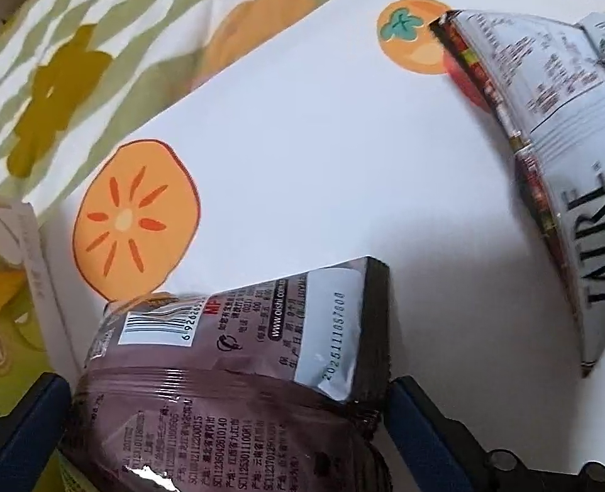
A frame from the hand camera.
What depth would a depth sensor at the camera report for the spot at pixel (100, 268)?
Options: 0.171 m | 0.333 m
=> 0.171 m
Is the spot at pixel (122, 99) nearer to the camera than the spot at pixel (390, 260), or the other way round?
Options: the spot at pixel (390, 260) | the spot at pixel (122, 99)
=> the spot at pixel (390, 260)
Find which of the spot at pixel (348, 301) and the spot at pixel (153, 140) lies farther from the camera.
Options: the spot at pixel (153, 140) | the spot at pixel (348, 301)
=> the spot at pixel (153, 140)
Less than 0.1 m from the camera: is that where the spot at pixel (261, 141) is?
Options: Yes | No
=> No
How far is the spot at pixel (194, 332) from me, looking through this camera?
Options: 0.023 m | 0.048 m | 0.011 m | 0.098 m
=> 0.098 m
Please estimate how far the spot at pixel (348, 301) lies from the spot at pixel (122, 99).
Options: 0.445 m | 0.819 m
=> 0.445 m
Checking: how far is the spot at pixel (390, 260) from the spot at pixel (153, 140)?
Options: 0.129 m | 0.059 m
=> 0.129 m
